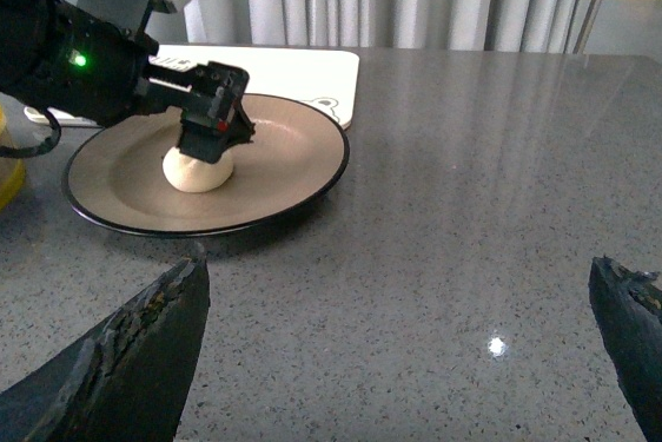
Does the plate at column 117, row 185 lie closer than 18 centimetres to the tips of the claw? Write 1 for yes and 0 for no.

0

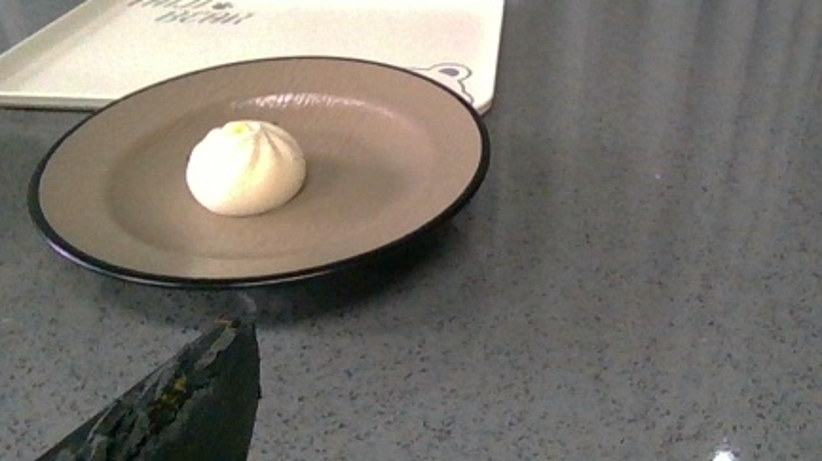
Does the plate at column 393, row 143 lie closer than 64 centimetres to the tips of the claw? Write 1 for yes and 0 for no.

1

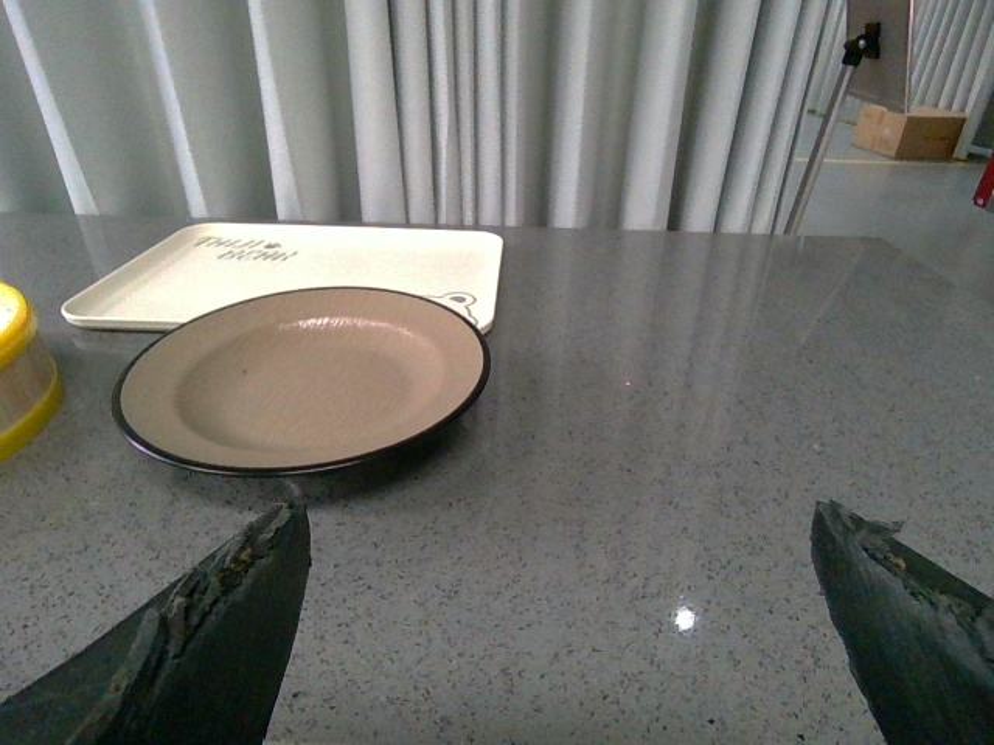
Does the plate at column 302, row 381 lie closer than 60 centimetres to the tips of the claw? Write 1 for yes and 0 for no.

1

